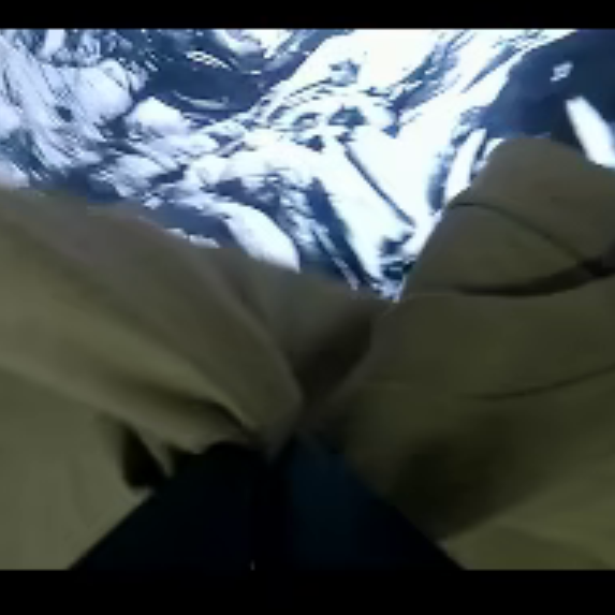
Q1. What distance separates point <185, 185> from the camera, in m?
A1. 0.340 meters.

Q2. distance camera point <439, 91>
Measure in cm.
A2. 28.9 centimeters.

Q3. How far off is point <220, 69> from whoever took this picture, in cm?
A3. 32.4 centimeters.

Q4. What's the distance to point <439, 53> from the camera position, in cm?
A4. 28.7 centimeters.

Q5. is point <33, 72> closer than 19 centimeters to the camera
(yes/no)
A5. No.

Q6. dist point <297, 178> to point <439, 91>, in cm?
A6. 6.6 centimeters.

